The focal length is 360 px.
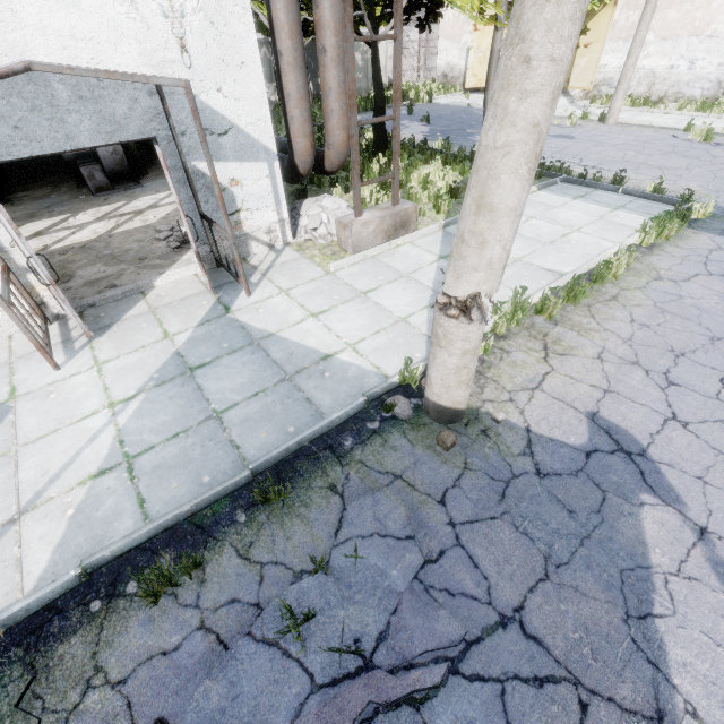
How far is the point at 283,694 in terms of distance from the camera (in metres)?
2.46

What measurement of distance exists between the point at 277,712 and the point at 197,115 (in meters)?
6.07

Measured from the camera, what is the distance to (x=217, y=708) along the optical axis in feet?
7.88

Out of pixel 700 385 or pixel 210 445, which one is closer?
pixel 210 445

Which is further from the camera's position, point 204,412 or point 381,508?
point 204,412

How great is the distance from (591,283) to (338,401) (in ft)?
14.4

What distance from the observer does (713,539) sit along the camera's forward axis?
3088mm

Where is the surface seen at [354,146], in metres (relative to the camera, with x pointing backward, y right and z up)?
(-6.46, -0.13, 3.85)

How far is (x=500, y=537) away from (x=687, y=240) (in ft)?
25.4

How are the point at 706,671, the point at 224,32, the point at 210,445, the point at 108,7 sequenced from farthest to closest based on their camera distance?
1. the point at 224,32
2. the point at 108,7
3. the point at 210,445
4. the point at 706,671

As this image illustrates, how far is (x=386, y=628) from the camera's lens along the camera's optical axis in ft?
8.95

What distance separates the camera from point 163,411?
14.6 feet

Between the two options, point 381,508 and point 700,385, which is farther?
point 700,385

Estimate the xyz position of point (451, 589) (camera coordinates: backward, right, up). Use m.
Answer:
(-2.89, 0.72, -1.82)

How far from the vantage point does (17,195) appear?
37.2 feet

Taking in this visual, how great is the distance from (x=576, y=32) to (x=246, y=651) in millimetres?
4556

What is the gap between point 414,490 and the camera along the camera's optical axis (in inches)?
139

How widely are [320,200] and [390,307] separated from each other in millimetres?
4027

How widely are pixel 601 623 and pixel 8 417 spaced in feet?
21.5

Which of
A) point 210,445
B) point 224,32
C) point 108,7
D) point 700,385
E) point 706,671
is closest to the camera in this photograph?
point 706,671

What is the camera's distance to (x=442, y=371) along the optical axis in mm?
3633

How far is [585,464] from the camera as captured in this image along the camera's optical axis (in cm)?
366

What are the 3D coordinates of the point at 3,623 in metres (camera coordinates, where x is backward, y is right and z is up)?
(-2.78, -2.75, -2.01)
